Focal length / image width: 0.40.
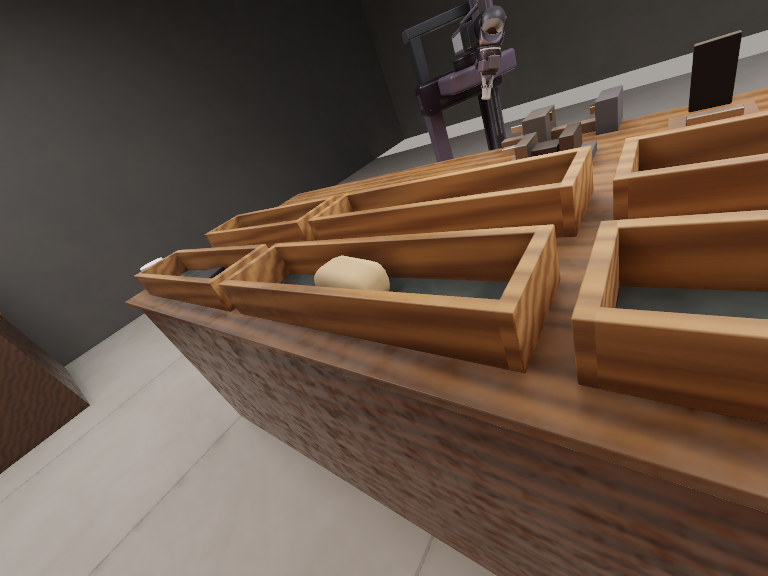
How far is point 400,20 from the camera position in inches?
244.00

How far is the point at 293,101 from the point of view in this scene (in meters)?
5.360

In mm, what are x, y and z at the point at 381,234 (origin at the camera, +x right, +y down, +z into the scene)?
(-6, -129, 792)

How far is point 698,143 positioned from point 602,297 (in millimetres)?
433

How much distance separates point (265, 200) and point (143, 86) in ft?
6.142

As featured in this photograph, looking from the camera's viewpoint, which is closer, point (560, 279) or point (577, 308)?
point (577, 308)

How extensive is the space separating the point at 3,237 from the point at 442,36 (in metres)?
6.863

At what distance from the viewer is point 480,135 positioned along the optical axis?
16.792ft

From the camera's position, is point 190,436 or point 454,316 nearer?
point 454,316

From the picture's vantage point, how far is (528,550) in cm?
58.7

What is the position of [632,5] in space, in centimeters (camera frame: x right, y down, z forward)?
(344.3, -391.4, 453.1)

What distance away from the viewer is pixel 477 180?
2.446 feet

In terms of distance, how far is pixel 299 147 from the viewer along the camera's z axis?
216.15 inches

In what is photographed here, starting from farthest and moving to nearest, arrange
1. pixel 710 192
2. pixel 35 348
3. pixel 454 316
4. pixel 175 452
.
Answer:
pixel 35 348 > pixel 175 452 > pixel 710 192 > pixel 454 316

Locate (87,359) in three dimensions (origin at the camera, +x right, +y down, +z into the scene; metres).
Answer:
(-3.047, 0.735, 3.361)

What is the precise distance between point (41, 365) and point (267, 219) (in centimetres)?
237.1

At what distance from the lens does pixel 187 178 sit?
4.230 metres

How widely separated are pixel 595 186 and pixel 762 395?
20.84 inches

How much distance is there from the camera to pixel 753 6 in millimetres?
4011

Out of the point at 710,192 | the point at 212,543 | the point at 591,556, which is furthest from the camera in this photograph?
the point at 212,543

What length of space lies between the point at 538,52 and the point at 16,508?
7.734 meters

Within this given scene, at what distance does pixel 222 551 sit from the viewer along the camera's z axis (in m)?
1.188

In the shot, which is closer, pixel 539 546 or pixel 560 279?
pixel 560 279
